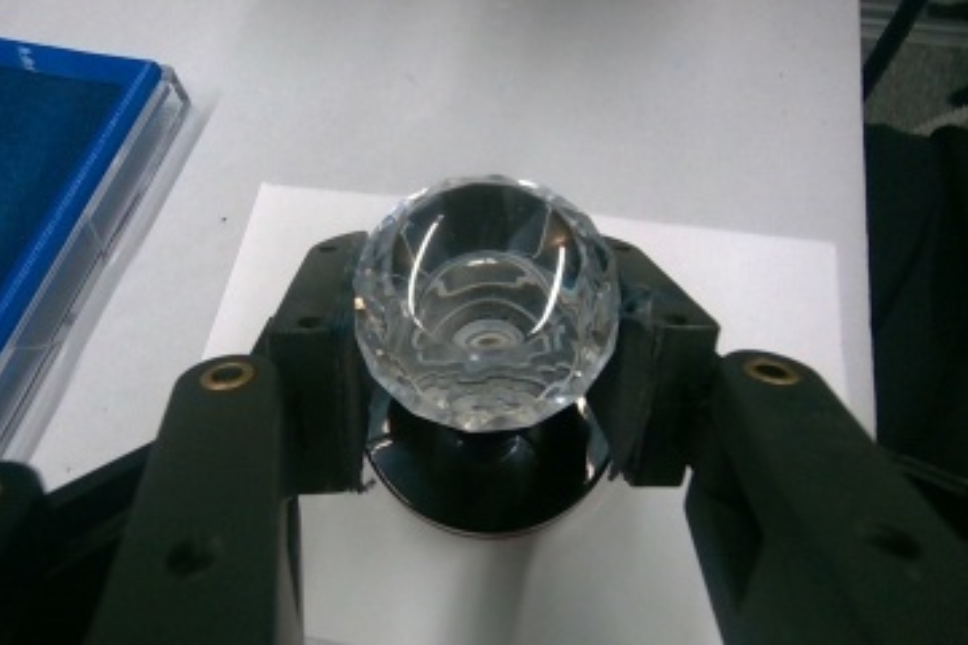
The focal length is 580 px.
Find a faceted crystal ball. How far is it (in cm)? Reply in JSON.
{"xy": [485, 280], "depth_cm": 10.0}
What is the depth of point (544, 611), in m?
0.113
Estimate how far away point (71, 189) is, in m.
0.142
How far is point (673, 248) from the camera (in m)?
0.142
